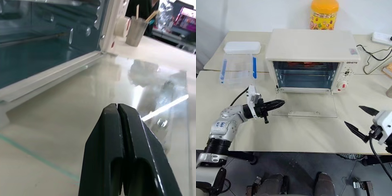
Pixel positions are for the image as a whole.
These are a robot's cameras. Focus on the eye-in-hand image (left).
does the camera sit more than 7 inches from the surface at (183, 118)
Yes
does the camera sit more than 5 inches from the surface at (98, 24)
Yes
does the camera sit more than 14 inches from the surface at (186, 144)
No
does the camera sit more than 1.4 inches from the surface at (150, 138)
Yes
does the camera sit more than 5 inches from the surface at (61, 65)
Yes
does the camera sit more than 5 inches from the surface at (114, 121)
No
Distance of the surface at (99, 48) from the lens in inches? Tell me briefly.
The surface at (99, 48) sits about 14 inches away.
